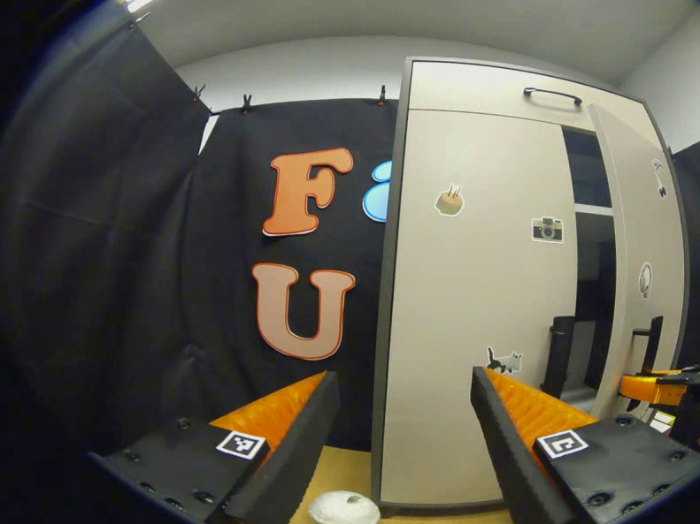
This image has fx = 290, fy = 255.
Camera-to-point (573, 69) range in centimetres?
112.4 centimetres.
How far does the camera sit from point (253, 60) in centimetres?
147.3 centimetres.
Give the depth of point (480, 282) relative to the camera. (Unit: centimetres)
33.4 centimetres.
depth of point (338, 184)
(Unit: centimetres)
86.4 centimetres.
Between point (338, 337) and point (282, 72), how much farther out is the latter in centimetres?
58.0 centimetres.
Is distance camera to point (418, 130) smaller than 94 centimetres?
Yes.
